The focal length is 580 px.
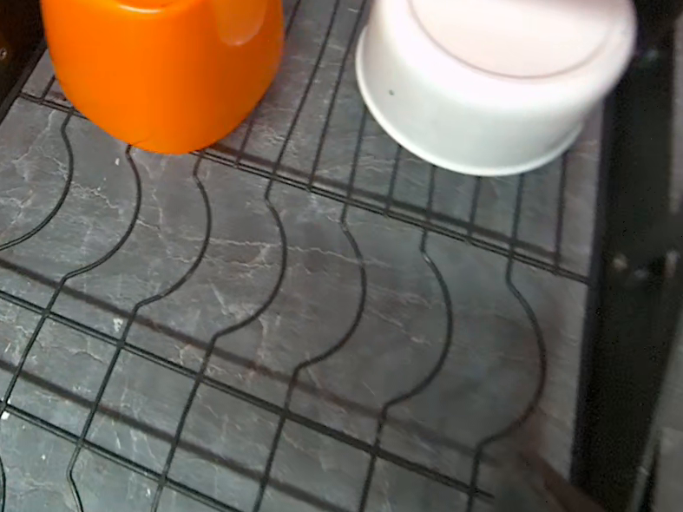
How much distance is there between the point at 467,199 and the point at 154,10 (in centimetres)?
15.7

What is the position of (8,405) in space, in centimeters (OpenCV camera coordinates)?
(-13.2, 5.6, 21.9)

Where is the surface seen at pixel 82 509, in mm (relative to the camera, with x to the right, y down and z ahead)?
(-104, 94, 231)

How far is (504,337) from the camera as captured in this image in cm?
26.2

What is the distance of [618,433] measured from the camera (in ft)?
0.743

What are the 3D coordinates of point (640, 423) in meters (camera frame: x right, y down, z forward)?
(0.086, 0.044, 0.211)

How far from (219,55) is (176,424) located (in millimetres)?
139

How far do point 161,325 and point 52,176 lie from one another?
0.285ft

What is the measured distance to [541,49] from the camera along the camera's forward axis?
0.798 feet

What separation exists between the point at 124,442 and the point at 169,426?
0.060 ft

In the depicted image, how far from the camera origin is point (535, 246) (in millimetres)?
277

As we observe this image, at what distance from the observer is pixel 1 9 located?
228mm

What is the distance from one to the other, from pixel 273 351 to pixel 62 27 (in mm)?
153

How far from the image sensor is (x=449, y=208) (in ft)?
0.907

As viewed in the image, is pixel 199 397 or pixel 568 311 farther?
pixel 568 311

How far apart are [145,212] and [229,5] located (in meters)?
0.095

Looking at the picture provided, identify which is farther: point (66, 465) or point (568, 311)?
point (568, 311)

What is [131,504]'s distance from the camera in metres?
0.233

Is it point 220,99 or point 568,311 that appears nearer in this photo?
point 220,99

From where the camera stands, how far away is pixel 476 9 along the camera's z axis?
24.6 centimetres

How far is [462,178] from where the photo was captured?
0.926 feet
